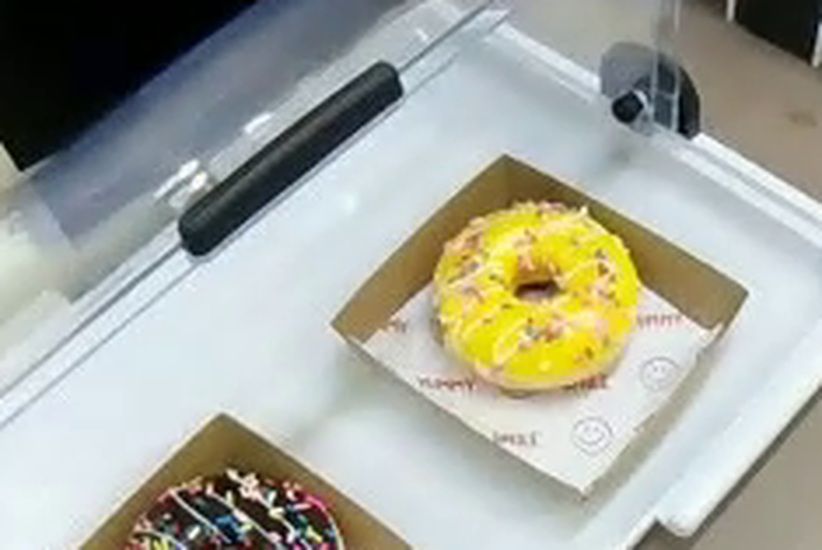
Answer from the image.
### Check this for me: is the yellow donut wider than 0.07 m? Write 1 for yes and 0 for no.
1

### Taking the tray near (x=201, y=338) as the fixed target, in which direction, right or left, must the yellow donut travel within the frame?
Left.

